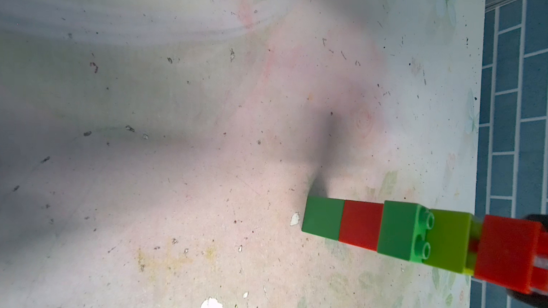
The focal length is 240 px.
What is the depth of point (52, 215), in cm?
12.3
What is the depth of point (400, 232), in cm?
14.6
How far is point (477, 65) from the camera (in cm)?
49.5
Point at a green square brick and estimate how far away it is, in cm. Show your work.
Pixel: (322, 216)
Edges: (304, 214), (341, 220)
Size in the image = sqrt((341 - 304)^2 + (220 - 214)^2) = 37 px
Physical size: about 3.4 cm
Depth = focal length * physical size / size in the image = 240 * 3.4 / 37 = 22.1 cm
